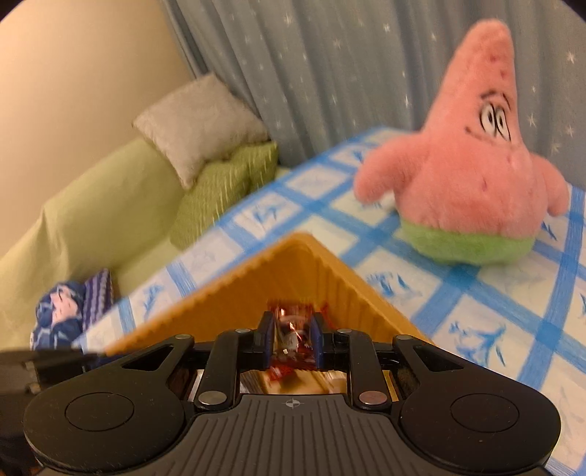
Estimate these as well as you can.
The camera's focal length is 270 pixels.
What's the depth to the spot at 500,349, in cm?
17.9 cm
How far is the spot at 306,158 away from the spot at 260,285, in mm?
872 mm
